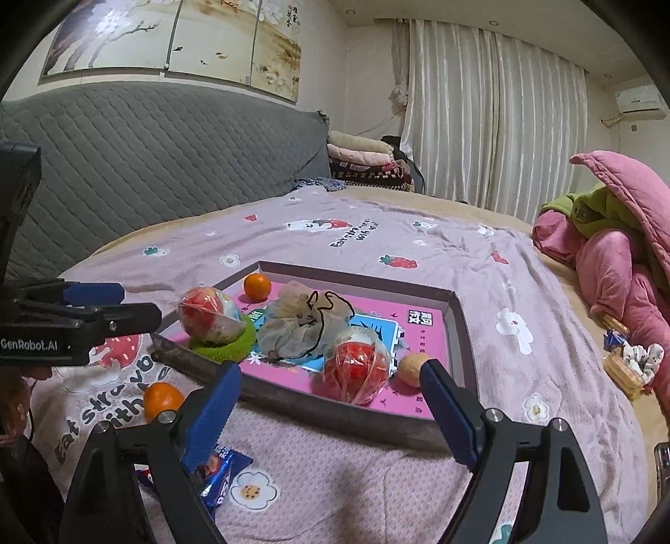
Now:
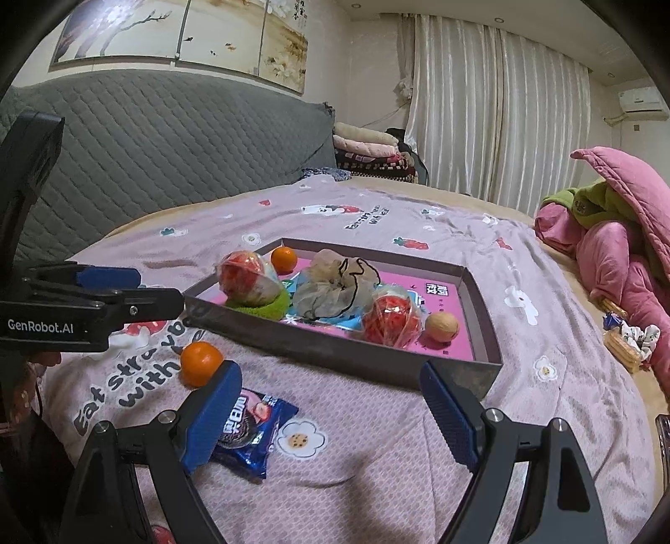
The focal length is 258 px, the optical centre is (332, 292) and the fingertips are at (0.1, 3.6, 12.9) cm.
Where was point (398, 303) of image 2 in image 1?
[361, 351]
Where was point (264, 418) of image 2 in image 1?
[214, 470]
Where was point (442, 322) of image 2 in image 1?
[415, 366]
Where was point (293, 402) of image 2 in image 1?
[247, 452]
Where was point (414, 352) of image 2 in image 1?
[373, 410]
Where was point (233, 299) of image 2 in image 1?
[194, 338]
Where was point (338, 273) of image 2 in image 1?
[307, 306]
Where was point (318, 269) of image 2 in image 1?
[285, 303]
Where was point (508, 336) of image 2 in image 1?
[495, 373]
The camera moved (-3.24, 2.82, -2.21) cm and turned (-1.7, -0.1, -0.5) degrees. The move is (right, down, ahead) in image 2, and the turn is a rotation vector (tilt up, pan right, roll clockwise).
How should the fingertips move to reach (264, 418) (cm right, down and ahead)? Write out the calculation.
Same point in image 1: (214, 470)
Lens distortion: too large to triangulate
Depth ≈ 14.7 cm
Right of the camera ≈ -4.4 cm
Down from the camera ≈ 8.0 cm
Offset = (right, down, depth) − fingertips = (-4.4, 8.0, 14.7) − (0.1, 3.6, 12.9) = (-4.5, 4.4, 1.8) cm
Would the fingertips close on that exact spot? no
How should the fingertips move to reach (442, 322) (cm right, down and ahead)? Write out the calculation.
Same point in image 1: (415, 366)
Lens distortion: too large to triangulate
Depth ≈ 21.9 cm
Right of the camera ≈ 10.0 cm
Down from the camera ≈ 2.7 cm
Offset = (right, down, depth) − fingertips = (10.0, 2.7, 21.9) − (0.1, 3.6, 12.9) = (9.9, -0.9, 9.0) cm
Would the fingertips close on that exact spot? no
